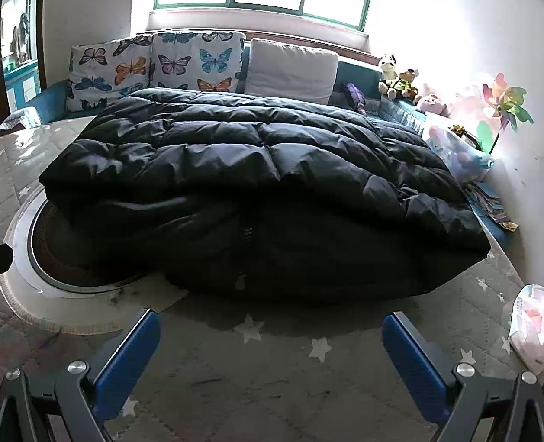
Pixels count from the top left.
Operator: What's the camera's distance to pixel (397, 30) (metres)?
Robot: approx. 1.872 m
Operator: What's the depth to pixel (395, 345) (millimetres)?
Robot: approx. 91 mm
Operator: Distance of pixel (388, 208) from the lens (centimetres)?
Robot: approx. 21.6 cm
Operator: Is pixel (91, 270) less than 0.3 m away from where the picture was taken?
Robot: yes
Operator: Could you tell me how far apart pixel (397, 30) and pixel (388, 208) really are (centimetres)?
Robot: approx. 270.9 cm
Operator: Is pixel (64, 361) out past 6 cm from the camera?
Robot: yes
